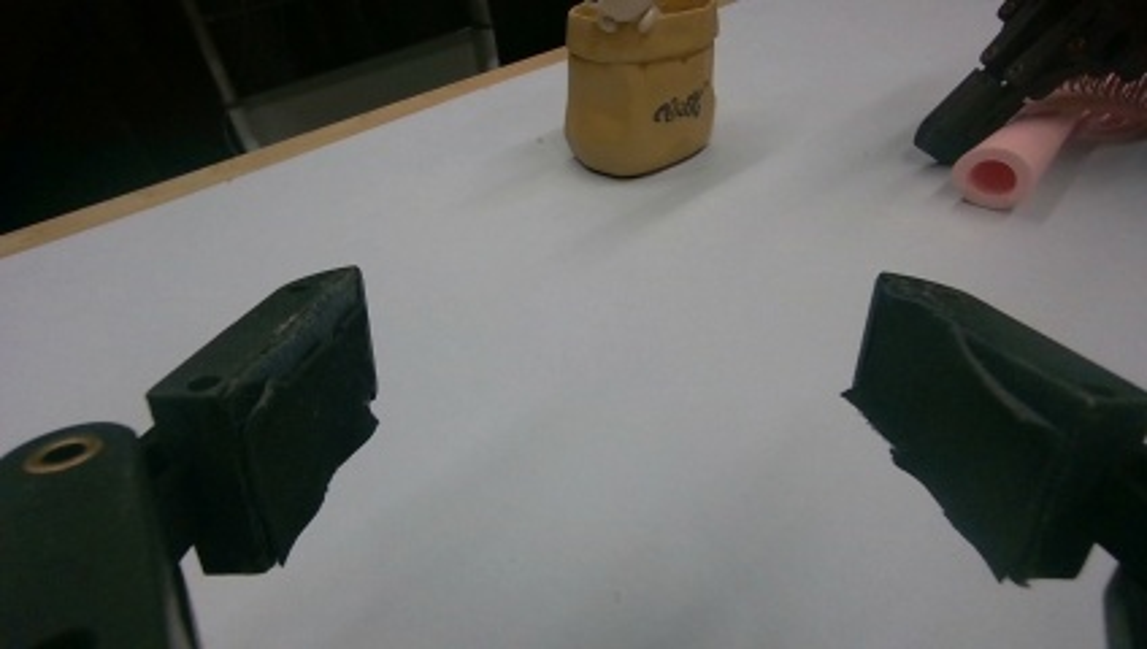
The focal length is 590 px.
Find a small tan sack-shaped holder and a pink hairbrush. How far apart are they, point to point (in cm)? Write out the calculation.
Small tan sack-shaped holder: at (642, 101), depth ≈ 29.1 cm
Pink hairbrush: at (1094, 112), depth ≈ 29.7 cm
Gap in the image plane ≈ 23.1 cm
Depth gap = 29.7 - 29.1 = 0.6 cm
Distance = sqrt(gap in the image plane^2 + depth gap^2) = sqrt(23.1^2 + 0.6^2) = 23.1 cm
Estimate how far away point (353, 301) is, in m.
0.09
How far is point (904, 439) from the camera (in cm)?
8.7
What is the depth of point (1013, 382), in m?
0.07
